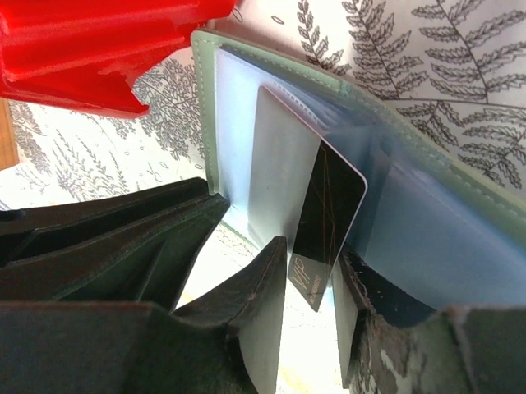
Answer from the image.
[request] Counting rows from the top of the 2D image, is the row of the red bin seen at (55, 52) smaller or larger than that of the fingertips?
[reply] Smaller.
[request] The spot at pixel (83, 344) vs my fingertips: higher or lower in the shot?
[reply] Lower.
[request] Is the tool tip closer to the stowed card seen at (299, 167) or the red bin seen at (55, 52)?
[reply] The stowed card.
